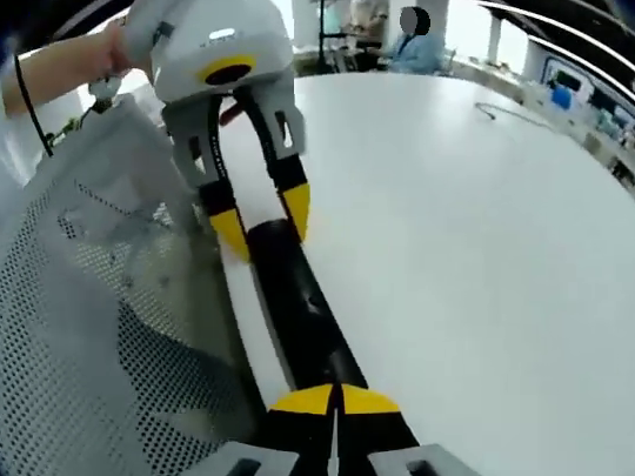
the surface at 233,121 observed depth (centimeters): 43.0
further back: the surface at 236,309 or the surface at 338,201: surface at 338,201
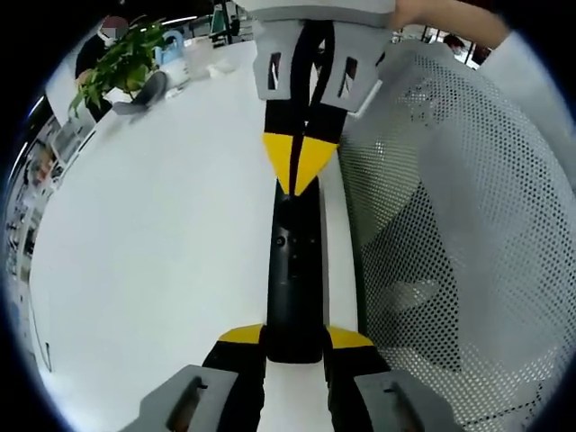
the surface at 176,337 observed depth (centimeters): 11.9
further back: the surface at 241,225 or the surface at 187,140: surface at 187,140
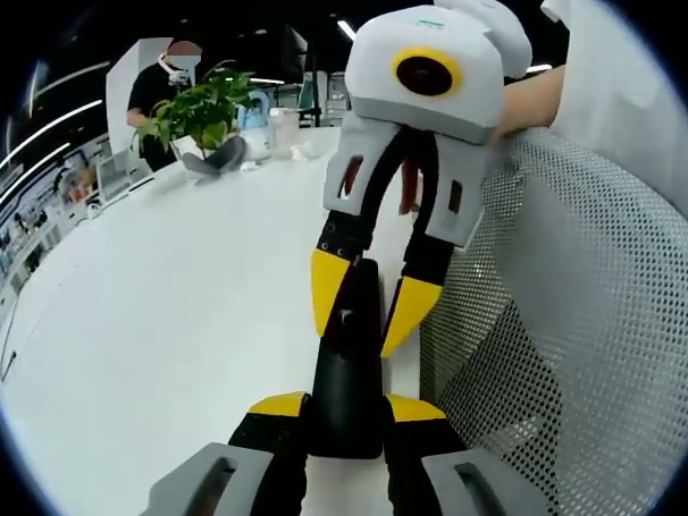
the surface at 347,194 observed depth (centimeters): 11.9
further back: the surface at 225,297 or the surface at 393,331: surface at 225,297
